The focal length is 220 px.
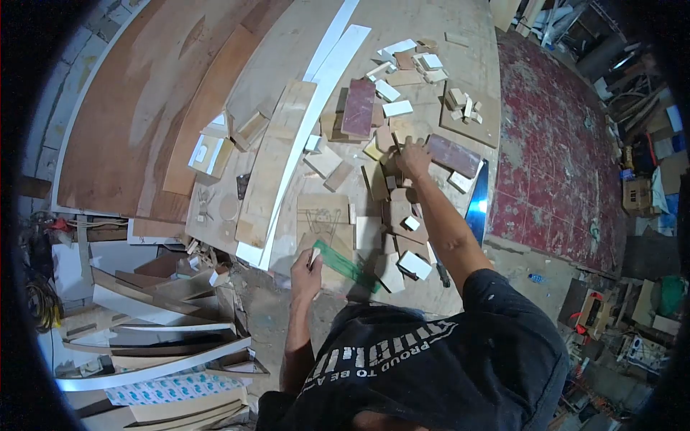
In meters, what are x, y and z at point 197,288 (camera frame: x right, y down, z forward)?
(-1.174, 0.482, 1.265)

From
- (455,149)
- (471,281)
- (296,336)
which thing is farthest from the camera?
(455,149)

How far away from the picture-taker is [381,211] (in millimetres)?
694

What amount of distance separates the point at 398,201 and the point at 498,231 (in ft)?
3.390

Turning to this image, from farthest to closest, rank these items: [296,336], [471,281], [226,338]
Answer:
1. [226,338]
2. [296,336]
3. [471,281]

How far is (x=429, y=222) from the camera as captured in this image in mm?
445

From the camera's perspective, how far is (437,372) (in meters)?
0.197

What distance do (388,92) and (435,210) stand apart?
49.5 cm

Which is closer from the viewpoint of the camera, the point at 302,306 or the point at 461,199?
the point at 302,306

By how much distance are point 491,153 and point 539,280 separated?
1.435m

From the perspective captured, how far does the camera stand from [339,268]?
0.694 metres

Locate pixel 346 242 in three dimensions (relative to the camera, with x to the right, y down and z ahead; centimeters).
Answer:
(-3.3, 6.1, 70.2)

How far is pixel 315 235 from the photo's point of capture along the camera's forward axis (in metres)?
0.699

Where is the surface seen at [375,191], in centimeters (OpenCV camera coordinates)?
(5.9, -9.9, 69.3)

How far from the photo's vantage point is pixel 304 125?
0.681m

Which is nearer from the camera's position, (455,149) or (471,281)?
(471,281)

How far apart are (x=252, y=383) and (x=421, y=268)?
1823 mm

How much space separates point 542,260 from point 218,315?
104.19 inches

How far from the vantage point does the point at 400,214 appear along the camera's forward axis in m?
0.679

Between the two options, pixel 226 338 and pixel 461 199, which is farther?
pixel 226 338

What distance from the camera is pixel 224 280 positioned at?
1378 millimetres

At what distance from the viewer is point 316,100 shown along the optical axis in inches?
26.70

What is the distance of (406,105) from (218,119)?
67.3cm
